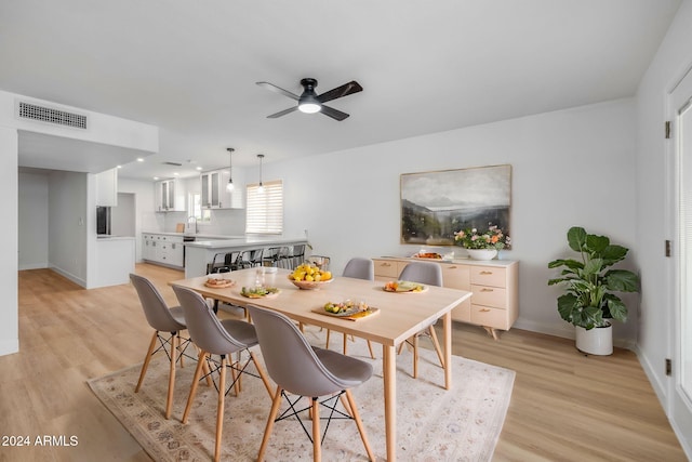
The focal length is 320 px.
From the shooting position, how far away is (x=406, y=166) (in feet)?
15.1

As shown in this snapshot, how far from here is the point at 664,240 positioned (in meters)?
2.17

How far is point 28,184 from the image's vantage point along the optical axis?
7.45 metres

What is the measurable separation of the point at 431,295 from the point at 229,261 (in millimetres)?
3374

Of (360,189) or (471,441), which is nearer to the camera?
(471,441)

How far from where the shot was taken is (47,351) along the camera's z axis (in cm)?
305

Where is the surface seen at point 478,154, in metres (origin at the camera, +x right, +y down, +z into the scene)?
(1.65, -0.96, 3.97)

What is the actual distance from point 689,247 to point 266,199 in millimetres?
6105

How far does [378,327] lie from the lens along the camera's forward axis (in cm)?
157

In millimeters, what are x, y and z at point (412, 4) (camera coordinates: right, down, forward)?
(377, -1282, 1805)

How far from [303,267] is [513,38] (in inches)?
85.2

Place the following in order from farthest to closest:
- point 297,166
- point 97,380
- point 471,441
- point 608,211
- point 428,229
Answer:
point 297,166 → point 428,229 → point 608,211 → point 97,380 → point 471,441

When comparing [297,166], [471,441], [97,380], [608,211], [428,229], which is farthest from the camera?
[297,166]

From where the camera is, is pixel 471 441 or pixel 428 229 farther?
pixel 428 229

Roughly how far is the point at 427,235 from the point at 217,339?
127 inches

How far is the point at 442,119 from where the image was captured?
3.75m

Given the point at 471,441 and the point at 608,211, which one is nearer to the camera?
the point at 471,441

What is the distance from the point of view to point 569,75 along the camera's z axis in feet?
8.66

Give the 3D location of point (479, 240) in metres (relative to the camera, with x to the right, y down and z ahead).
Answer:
(1.56, 0.11, 3.71)

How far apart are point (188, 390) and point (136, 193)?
8.21m

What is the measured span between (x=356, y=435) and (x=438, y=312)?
0.88 m

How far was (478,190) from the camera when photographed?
156 inches

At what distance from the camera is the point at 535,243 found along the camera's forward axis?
3631 mm
